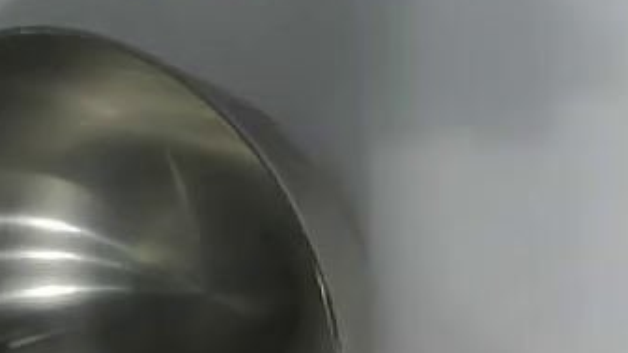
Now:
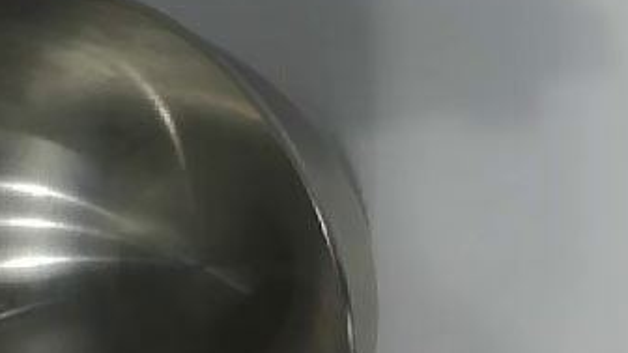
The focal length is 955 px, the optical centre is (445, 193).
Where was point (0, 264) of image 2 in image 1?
[16, 294]
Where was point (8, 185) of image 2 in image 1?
[25, 221]
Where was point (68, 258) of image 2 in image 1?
[81, 288]
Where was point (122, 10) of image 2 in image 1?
[129, 56]
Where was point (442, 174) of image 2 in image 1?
[431, 202]
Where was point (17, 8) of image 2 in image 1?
[32, 56]
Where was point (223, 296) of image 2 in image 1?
[227, 321]
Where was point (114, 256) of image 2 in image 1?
[126, 286]
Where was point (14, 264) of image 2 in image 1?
[29, 294]
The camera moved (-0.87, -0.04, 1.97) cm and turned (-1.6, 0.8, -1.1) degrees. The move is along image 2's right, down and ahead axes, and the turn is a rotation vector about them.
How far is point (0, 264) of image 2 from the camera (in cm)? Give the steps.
Match in image 1: (16, 294)
Lens distortion: small
With the camera's turn undone = (16, 294) rotated by (1.6, -0.8, 1.1) degrees = (-1, 259)
Disparity in y = 259 − 264 = -5 px, too small to triangulate
Estimated depth ≈ 35.2 cm
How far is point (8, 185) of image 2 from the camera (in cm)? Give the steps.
Match in image 1: (25, 221)
Lens distortion: small
With the camera's turn undone = (25, 221) rotated by (1.6, -0.8, 1.1) degrees = (9, 186)
Disparity in x = 9 − 8 = 1 px, too small to triangulate
Estimated depth ≈ 34.4 cm
